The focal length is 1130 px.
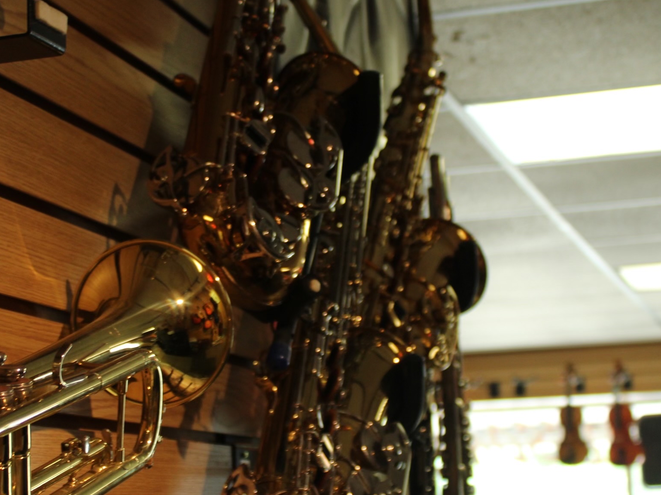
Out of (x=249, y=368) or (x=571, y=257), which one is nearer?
(x=249, y=368)

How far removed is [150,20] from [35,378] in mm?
822

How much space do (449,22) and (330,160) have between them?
6.14 feet

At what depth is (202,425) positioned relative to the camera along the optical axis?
1734 millimetres

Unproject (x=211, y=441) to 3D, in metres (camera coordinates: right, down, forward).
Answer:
(-0.19, 0.31, 1.77)

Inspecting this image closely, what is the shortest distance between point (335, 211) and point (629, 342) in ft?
25.5

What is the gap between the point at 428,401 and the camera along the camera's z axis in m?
2.40

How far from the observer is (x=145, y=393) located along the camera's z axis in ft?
3.99

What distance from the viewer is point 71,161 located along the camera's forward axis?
145 cm

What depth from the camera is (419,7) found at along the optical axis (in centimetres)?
290

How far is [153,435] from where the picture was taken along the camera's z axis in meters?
1.15

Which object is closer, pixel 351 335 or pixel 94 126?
pixel 94 126

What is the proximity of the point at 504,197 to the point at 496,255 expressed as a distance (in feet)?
3.44

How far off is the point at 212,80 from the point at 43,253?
40cm

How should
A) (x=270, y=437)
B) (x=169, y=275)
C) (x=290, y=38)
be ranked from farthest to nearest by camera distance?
(x=290, y=38) → (x=270, y=437) → (x=169, y=275)

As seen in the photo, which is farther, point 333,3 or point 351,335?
point 333,3

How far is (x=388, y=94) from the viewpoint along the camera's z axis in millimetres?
2897

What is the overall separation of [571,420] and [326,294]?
7623 millimetres

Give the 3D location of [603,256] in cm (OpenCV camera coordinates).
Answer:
(149, 5, 628)

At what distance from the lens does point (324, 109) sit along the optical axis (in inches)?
71.1

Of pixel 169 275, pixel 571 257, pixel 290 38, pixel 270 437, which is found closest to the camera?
pixel 169 275

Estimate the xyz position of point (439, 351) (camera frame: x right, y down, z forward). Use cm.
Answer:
(22, 21, 228)

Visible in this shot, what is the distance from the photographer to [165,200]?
151 centimetres
